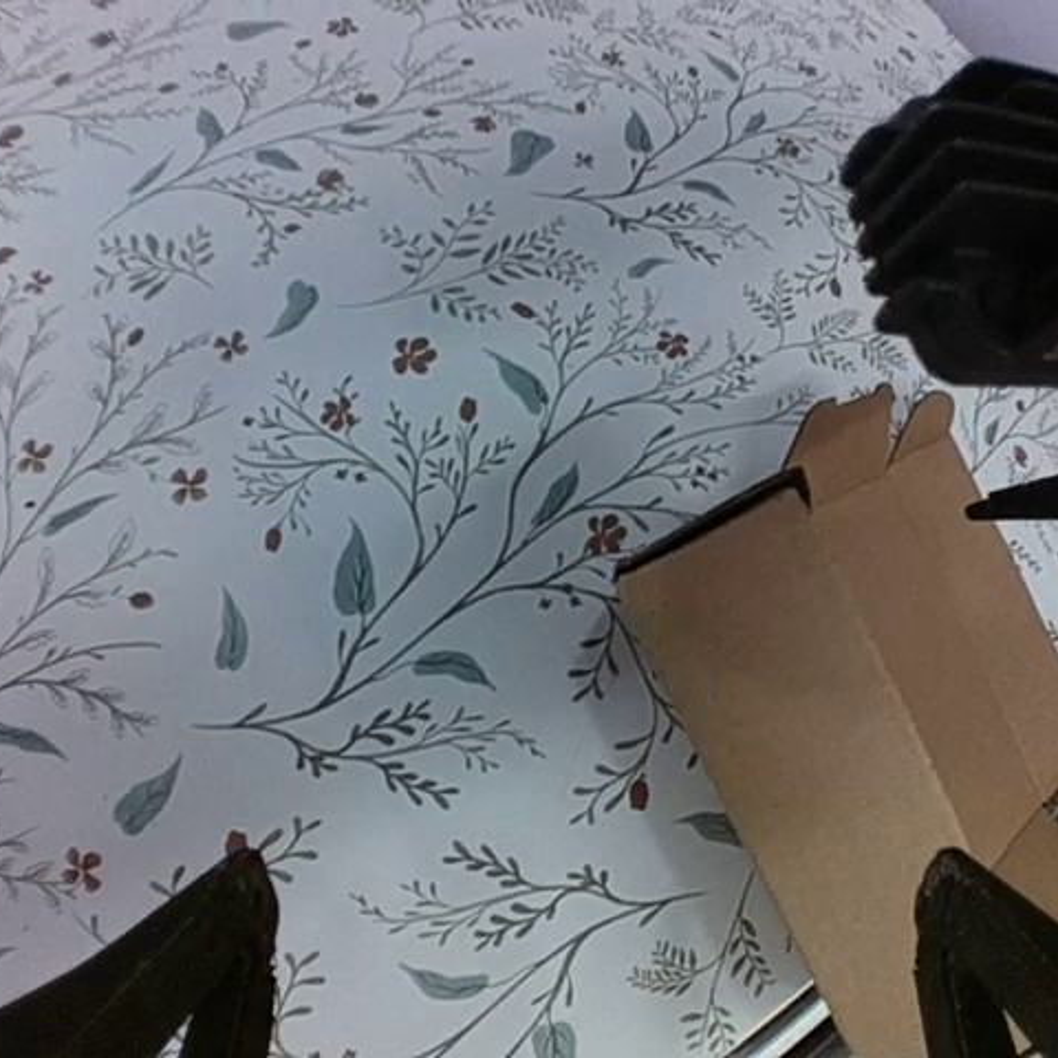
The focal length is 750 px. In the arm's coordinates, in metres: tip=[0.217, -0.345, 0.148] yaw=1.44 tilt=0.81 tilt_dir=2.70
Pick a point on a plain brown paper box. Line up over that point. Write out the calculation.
Plain brown paper box: at (845, 638)
Where the gripper would land: (459, 826)
Offset right in the image: about 0.073 m
Offset up in the image: about 0.048 m
Image right, in the arm's axes = (cos(yaw), sin(yaw)) = (cos(1.44), sin(1.44)) = (0.130, 0.991)
Image up, in the arm's axes = (-sin(yaw), cos(yaw)) = (-0.991, 0.130)
Move = offset right * image right + offset up * image up = 0.073 * (0.130, 0.991) + 0.048 * (-0.991, 0.130) = (-0.038, 0.079) m
New position = tip + move = (0.217, -0.345) + (-0.038, 0.079) = (0.179, -0.266) m
Length of the move = sqrt((-0.038)^2 + 0.079^2) = 0.088 m
Already lined up (within 0.02 m)? 0.088 >= 0.02, so no
